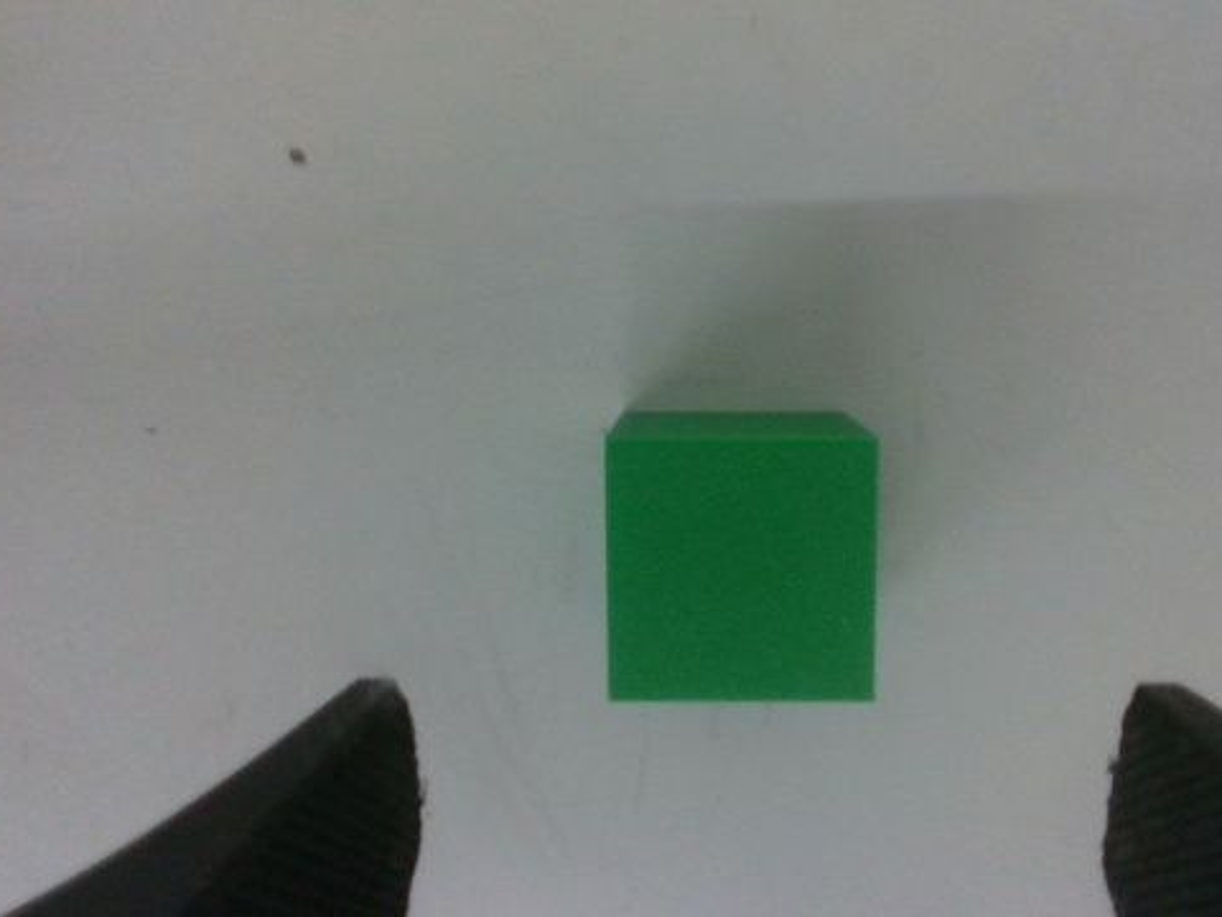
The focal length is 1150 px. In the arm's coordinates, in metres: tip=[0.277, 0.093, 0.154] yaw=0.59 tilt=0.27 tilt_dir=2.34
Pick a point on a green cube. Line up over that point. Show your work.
Green cube: at (739, 559)
Where the gripper would land: (762, 595)
Gap right in the picture: about -0.004 m
Gap up in the picture: about 0.006 m
Picture right, in the arm's axes = (cos(yaw), sin(yaw)) = (cos(0.59), sin(0.59)) = (0.831, 0.556)
Picture up, in the arm's axes = (-sin(yaw), cos(yaw)) = (-0.556, 0.831)
Move = gap right * picture right + gap up * picture up = -0.004 * (0.831, 0.556) + 0.006 * (-0.556, 0.831) = (-0.007, 0.003) m
Target = tip + move = (0.277, 0.093) + (-0.007, 0.003) = (0.270, 0.096) m
Distance to move = sqrt((-0.007)^2 + 0.003^2) = 0.008 m
Lined up before moving (within 0.02 m)? 0.008 < 0.02, so yes
